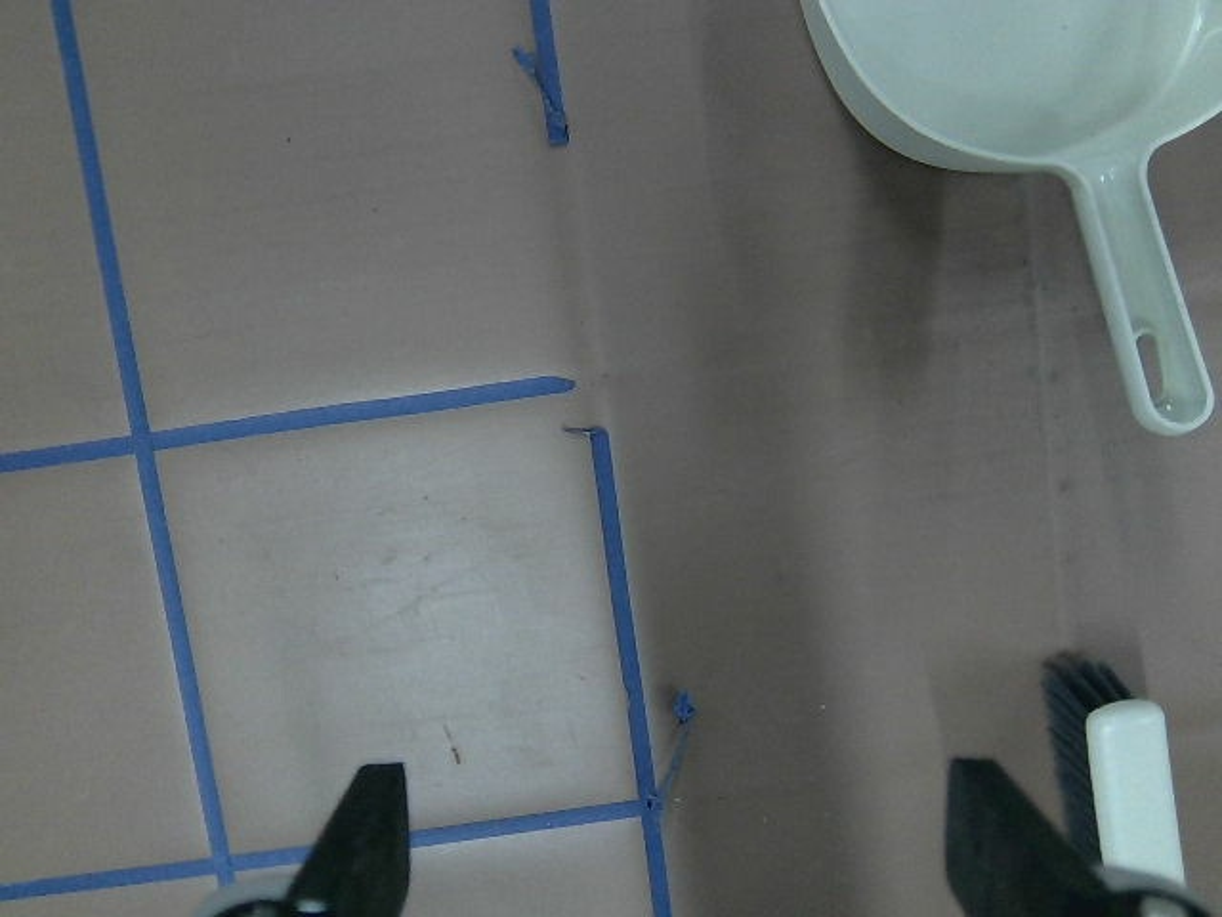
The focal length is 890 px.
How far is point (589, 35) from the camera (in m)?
0.453
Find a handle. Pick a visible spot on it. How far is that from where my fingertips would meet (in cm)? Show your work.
Where the fingertips would meet: at (684, 779), depth ≈ 16.0 cm
Handle: at (1169, 390), depth ≈ 38.7 cm
Ahead = object depth - fingertip depth = 38.7 - 16.0 = 22.7 cm
Right of the fingertips ≈ 23.0 cm
Down from the fingertips ≈ -8.9 cm
Distance = √(ahead² + right² + down²) = √(22.7² + 23.0² + (-8.9)²) = 33.5 cm
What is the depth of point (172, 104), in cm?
45.3
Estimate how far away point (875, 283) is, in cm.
46.7
